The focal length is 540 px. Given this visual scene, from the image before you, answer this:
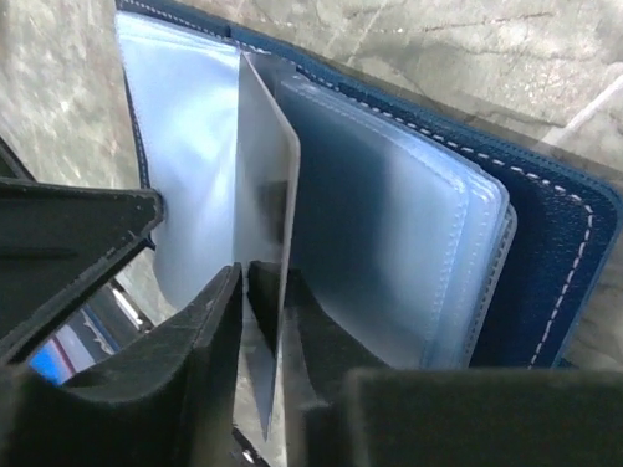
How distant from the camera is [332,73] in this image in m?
0.119

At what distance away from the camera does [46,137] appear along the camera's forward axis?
0.304 m

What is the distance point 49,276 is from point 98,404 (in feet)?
0.509

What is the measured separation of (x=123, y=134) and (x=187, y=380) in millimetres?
173

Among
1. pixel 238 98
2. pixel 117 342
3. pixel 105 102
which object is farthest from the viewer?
pixel 117 342

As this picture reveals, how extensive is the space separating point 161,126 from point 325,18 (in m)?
0.072

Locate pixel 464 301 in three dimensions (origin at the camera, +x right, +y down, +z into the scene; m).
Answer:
(0.029, 0.013, 0.104)

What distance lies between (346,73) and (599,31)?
53mm

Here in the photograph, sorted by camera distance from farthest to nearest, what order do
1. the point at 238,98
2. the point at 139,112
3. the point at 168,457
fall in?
the point at 139,112 > the point at 238,98 > the point at 168,457

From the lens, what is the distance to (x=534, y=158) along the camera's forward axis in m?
0.094

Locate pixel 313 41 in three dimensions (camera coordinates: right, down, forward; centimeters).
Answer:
(0.0, -4.5, 12.4)

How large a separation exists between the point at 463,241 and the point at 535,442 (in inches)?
2.75

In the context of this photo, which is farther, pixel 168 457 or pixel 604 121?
pixel 604 121

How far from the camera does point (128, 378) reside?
0.073 metres

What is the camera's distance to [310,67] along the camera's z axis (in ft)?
0.403

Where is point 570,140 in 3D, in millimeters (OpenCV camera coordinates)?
(43, -16, 92)

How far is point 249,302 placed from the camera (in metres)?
0.144

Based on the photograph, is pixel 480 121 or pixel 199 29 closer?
pixel 480 121

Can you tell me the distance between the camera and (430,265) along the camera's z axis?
0.107m

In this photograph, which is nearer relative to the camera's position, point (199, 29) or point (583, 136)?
point (583, 136)

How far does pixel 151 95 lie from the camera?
162mm

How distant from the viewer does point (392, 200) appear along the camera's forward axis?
110 mm

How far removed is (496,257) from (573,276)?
1.3cm
